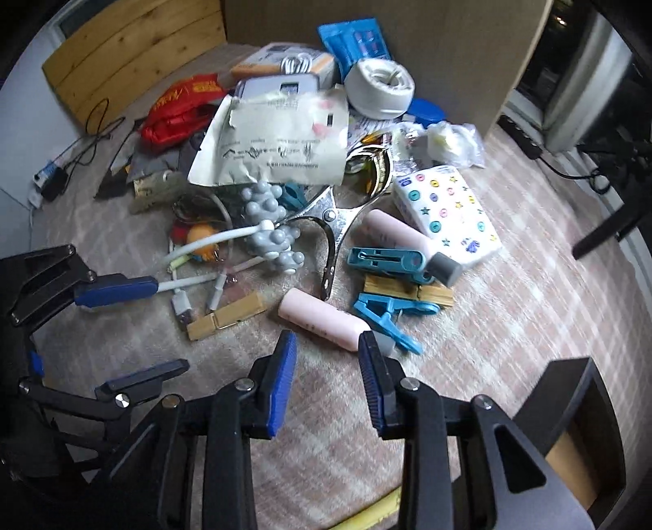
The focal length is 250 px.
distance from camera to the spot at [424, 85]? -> Roughly 0.195 metres.
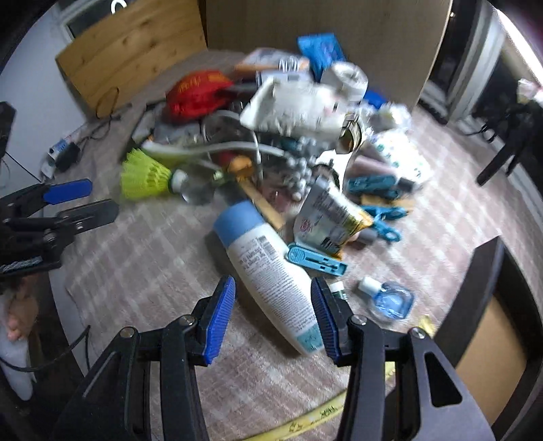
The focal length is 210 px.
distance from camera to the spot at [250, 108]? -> Roughly 0.175 metres.
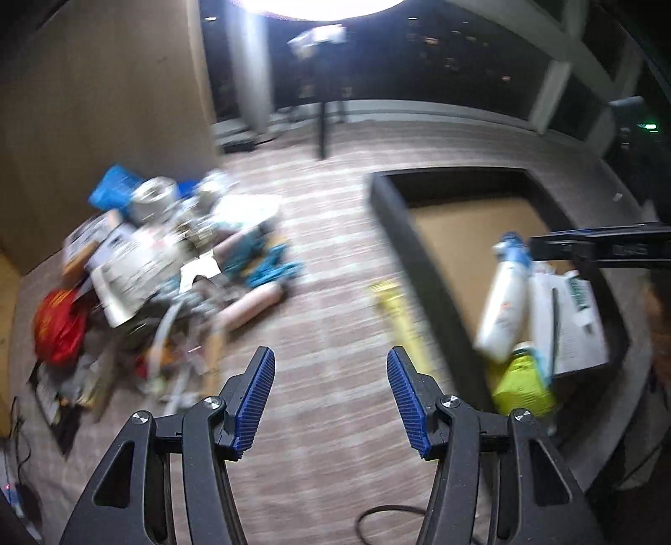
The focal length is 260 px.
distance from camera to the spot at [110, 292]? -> Roughly 0.172 metres.
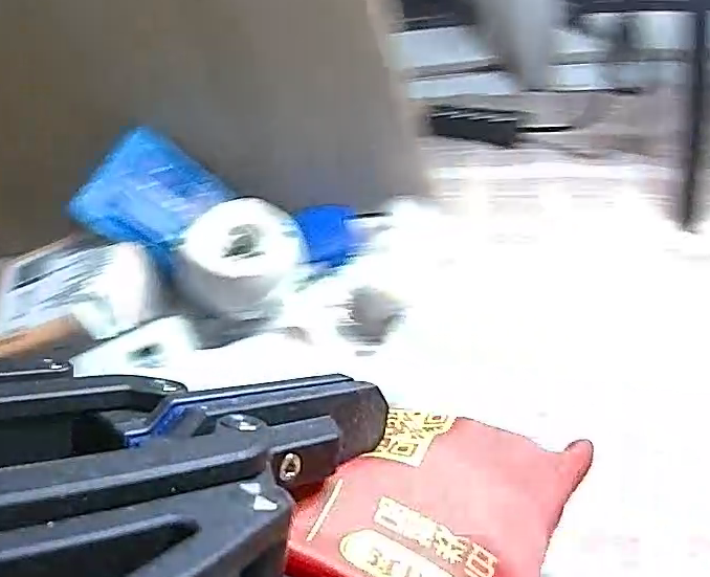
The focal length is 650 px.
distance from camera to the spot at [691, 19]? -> Roughly 0.272 metres.
